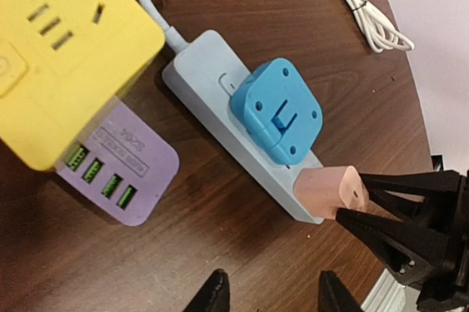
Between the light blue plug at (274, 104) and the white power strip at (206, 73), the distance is 0.05 meters.
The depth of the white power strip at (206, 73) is 0.17 meters.
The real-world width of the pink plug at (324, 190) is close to 0.05 meters.
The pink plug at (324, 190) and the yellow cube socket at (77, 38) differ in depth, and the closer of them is the yellow cube socket.
